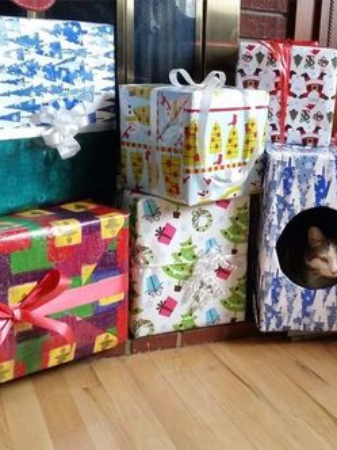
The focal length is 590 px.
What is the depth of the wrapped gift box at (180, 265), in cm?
112.5
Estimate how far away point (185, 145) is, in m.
1.043
